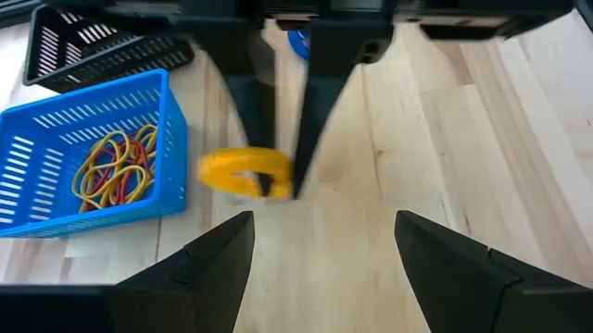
Prompt: My fingers vs the blue basket at (52, 128): how far apart, left to right, in millimetres?
Response: 233 to the left

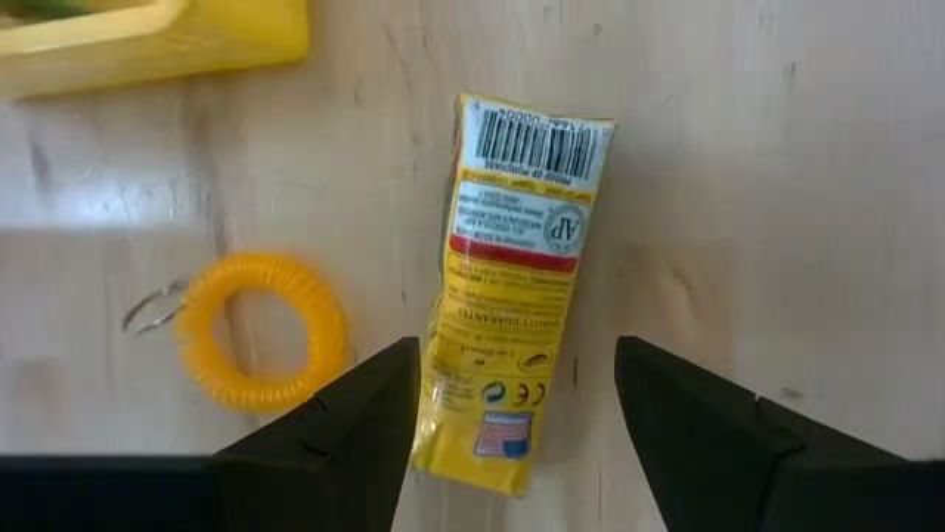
Prompt: My fingers vs the yellow basket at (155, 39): how far apart, left to right, in millimetres?
Response: 85 to the left

